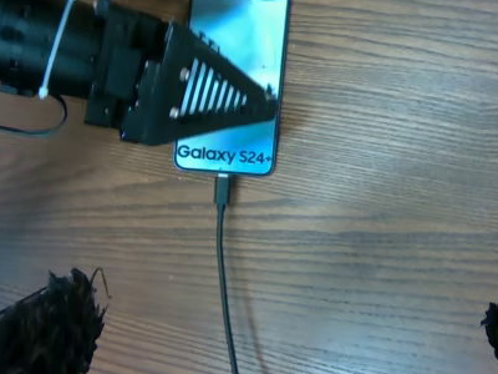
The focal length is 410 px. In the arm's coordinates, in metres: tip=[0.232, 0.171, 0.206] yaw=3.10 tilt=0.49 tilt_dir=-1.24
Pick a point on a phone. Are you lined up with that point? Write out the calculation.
Phone: at (239, 13)
Where the gripper would land: (359, 202)
Gap right in the picture: about -0.095 m
Gap up in the picture: about 0.148 m
Picture right, in the arm's axes = (cos(yaw), sin(yaw)) = (cos(3.10), sin(3.10)) = (-0.999, 0.042)
Picture up, in the arm's axes = (-sin(yaw), cos(yaw)) = (-0.042, -0.999)
Move = gap right * picture right + gap up * picture up = -0.095 * (-0.999, 0.042) + 0.148 * (-0.042, -0.999) = (0.089, -0.152) m
New position = tip + move = (0.232, 0.171) + (0.089, -0.152) = (0.321, 0.019) m
Distance to move = sqrt(0.089^2 + (-0.152)^2) = 0.176 m
Lined up (within 0.02 m)? 0.176 >= 0.02, so no
